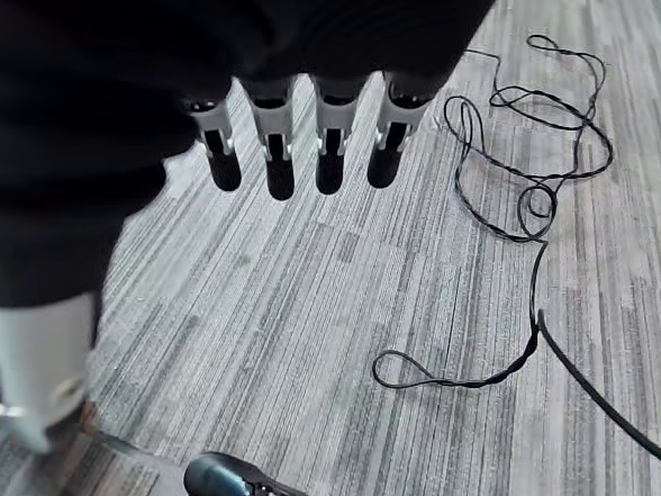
Seen from the camera, the surface at (468, 81) lies further off than the surface at (604, 230) by about 24.6 cm.
The surface at (456, 90) and the surface at (286, 362) differ in depth, and the closer of them is the surface at (286, 362).
The Euclidean distance from the surface at (255, 331) to the surface at (456, 90) measures 88.8 cm.
